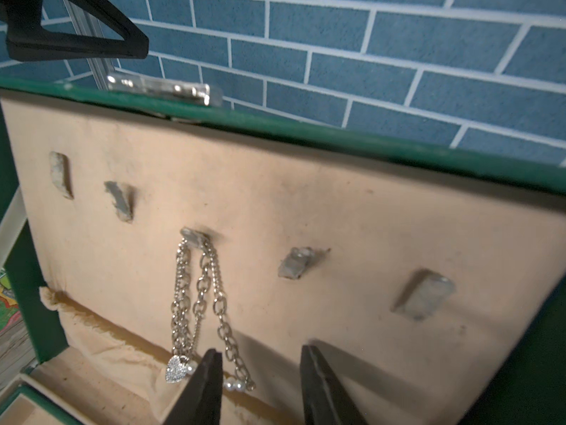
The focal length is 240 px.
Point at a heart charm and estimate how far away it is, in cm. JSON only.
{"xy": [175, 372], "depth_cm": 12.0}
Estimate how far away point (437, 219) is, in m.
0.064
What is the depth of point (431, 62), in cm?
24.9
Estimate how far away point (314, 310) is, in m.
0.088
